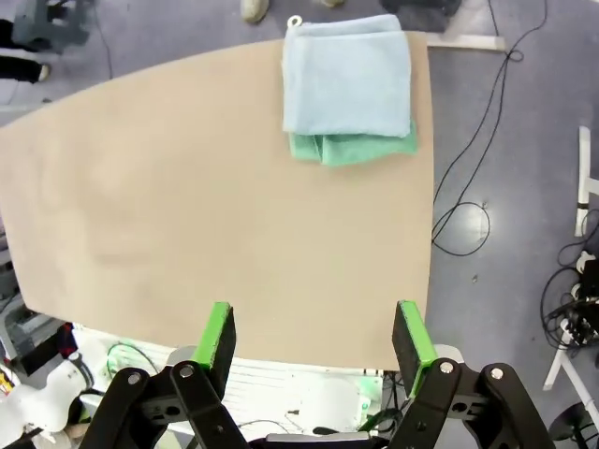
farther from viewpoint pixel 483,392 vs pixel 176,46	Pixel 176,46
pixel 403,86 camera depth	42.6 cm
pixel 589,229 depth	119.5 cm
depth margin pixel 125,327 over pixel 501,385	65.9 cm
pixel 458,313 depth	146.9 cm
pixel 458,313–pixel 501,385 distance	158.7 cm
